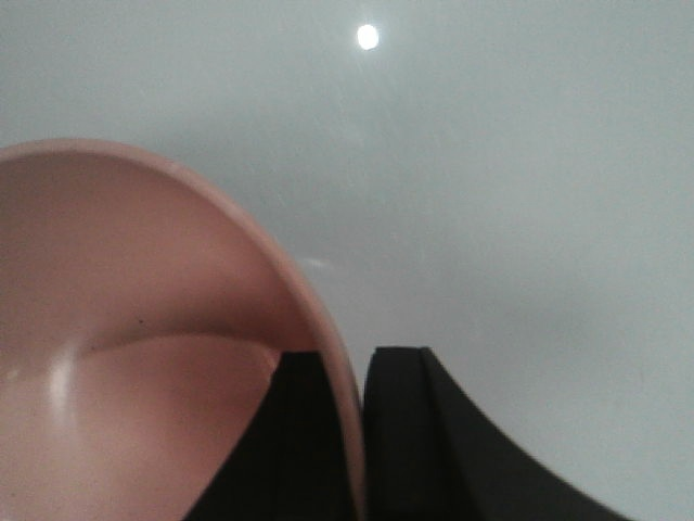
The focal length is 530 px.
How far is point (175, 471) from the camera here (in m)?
0.151

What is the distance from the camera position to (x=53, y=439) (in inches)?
5.88

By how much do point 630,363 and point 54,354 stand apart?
0.176 m

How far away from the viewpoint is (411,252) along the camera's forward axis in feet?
0.620

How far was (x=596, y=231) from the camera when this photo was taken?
0.182 metres

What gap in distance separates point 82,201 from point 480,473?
110mm

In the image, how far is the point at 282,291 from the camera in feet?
0.502

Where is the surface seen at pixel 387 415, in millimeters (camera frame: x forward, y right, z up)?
(94, 8, -29)

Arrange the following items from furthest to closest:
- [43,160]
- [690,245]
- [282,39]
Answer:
1. [282,39]
2. [690,245]
3. [43,160]

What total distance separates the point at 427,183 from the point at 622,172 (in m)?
0.066

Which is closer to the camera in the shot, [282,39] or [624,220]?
[624,220]

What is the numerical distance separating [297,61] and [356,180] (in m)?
0.055

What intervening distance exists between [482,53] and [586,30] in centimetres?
3.7

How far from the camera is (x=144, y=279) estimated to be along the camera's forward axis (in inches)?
5.86

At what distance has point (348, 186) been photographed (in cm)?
19.6

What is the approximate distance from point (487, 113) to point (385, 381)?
0.125 metres

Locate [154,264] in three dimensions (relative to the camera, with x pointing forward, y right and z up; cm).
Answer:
(14.7, -5.2, -0.5)

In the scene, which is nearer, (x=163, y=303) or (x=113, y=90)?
(x=163, y=303)

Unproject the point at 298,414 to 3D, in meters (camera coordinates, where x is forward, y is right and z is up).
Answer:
(0.092, -0.008, -0.029)

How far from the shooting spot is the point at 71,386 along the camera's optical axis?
0.155 m

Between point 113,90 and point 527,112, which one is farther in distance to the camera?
point 113,90

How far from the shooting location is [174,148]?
212 millimetres

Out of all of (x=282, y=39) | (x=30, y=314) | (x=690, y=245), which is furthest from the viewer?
(x=282, y=39)
